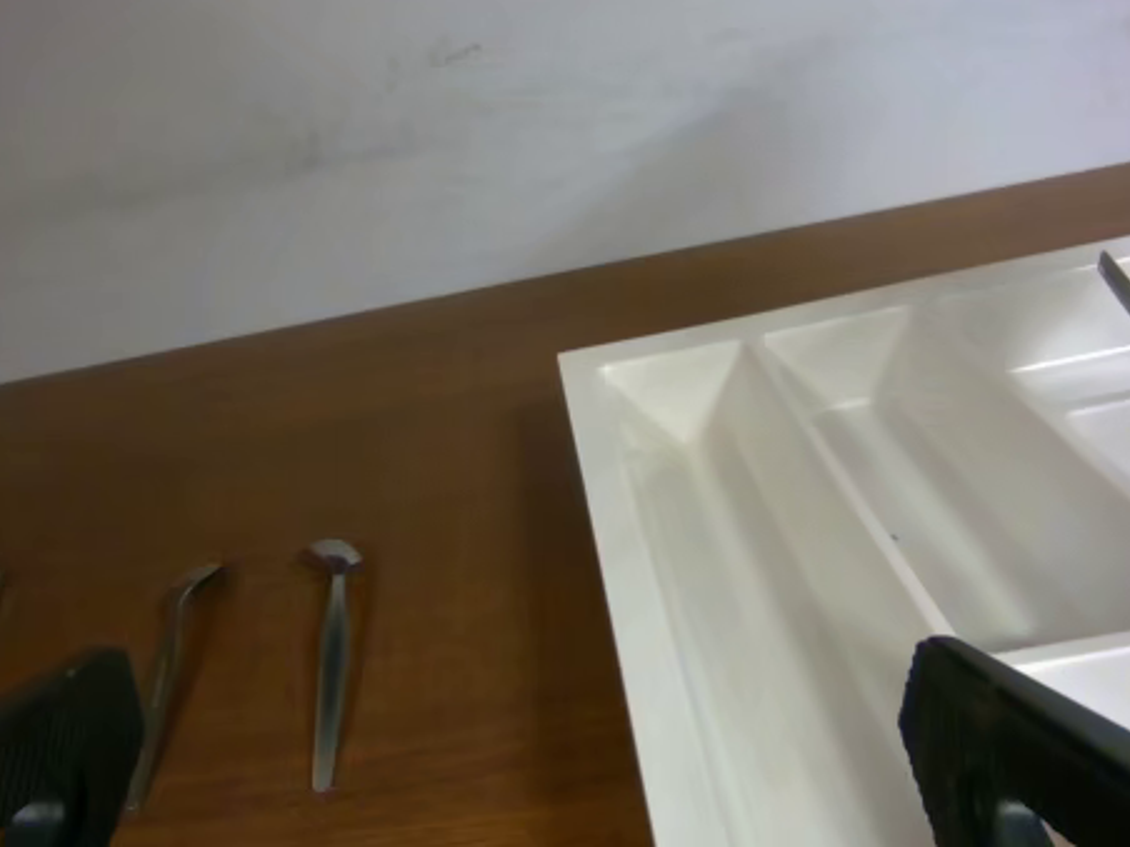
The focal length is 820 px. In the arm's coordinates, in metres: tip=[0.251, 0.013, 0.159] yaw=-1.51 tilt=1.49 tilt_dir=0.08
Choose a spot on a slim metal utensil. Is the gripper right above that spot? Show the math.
Slim metal utensil: at (333, 550)
Where the gripper would land: below the image
Gap right in the image: about -0.129 m
Gap up in the image: about 0.232 m
Image right, in the arm's axes = (cos(yaw), sin(yaw)) = (cos(-1.51), sin(-1.51)) = (0.061, -0.998)
Image up, in the arm's axes = (-sin(yaw), cos(yaw)) = (0.998, 0.061)
Move = gap right * image right + gap up * image up = -0.129 * (0.061, -0.998) + 0.232 * (0.998, 0.061) = (0.224, 0.143) m
Goal = tip + move = (0.251, 0.013) + (0.224, 0.143) = (0.475, 0.156) m
Distance to move = sqrt(0.224^2 + 0.143^2) = 0.266 m
Lined up (within 0.02 m)? 0.266 >= 0.02, so no
